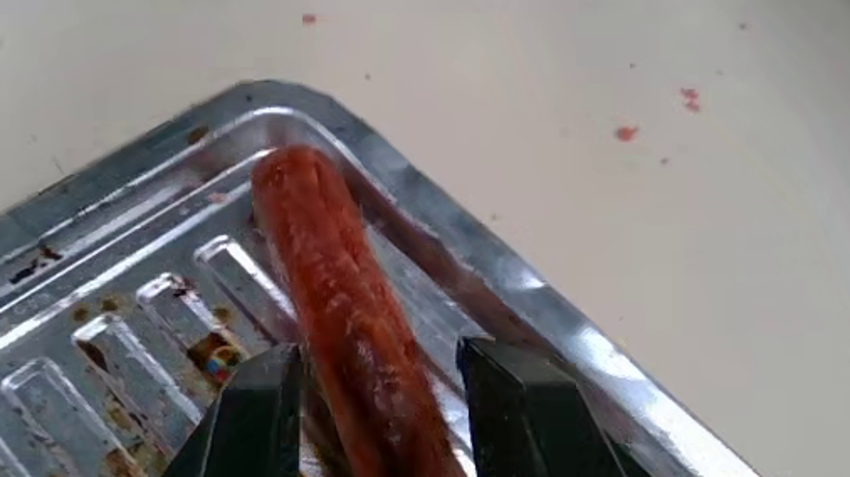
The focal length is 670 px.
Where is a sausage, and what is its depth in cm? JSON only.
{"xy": [367, 358], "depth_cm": 10.5}
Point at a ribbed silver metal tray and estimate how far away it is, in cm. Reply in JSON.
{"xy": [19, 377], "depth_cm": 10.1}
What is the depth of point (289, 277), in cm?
11.5
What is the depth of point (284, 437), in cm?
7.8
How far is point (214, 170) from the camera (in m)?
0.124
